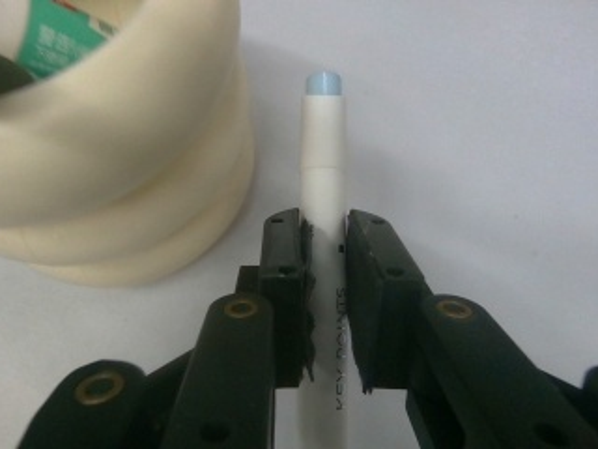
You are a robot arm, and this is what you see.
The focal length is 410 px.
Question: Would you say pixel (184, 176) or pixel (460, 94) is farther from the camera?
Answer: pixel (460, 94)

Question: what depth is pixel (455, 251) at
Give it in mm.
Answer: 165 millimetres

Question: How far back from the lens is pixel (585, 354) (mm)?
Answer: 154 millimetres

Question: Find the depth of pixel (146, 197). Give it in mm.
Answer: 98 millimetres

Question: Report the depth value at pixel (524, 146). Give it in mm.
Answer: 183 millimetres

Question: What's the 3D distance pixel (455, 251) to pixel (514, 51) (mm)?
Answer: 112 millimetres

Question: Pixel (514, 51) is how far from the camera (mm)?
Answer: 202 millimetres

